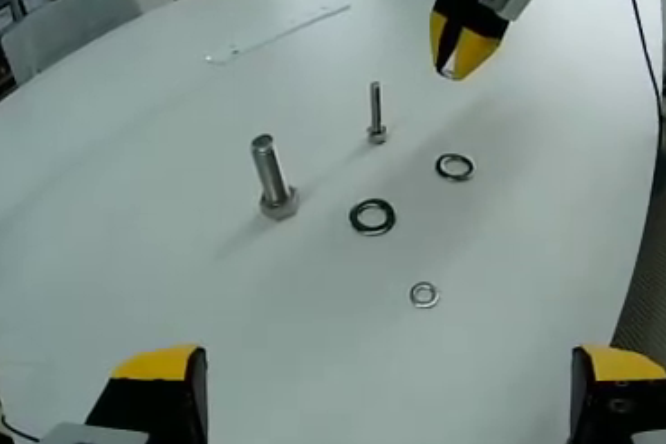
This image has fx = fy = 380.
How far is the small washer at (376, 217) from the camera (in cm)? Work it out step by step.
True span ≈ 3.4 cm
Edges: (349, 217), (394, 217)
Span in pixels = 394 − 349 = 45 px
Distance = focal length × true span / span in pixels = 380 × 3.4 / 45 = 28.7 cm
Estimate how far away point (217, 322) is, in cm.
22.5
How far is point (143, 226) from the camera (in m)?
0.287
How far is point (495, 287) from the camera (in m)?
0.241
